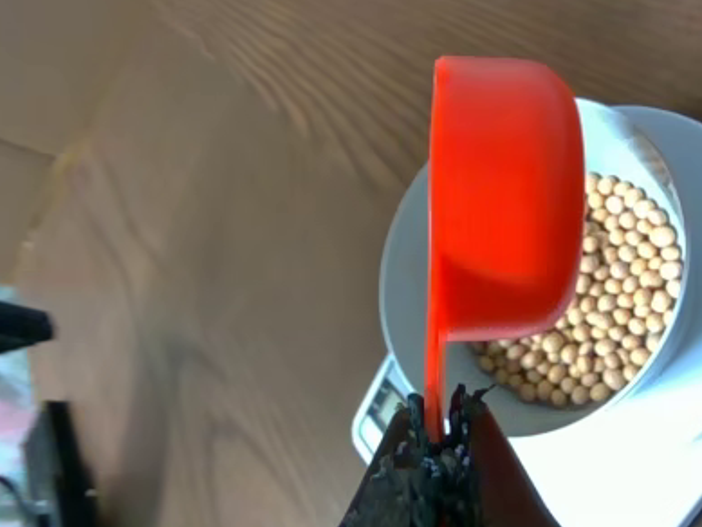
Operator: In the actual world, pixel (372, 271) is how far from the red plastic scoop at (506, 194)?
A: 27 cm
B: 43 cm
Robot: A
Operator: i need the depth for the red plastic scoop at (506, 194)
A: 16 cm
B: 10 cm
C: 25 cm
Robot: B
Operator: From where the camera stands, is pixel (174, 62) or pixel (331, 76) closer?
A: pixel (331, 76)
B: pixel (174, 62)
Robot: A
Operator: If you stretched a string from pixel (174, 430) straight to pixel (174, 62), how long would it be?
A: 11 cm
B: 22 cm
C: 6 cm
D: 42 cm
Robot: D
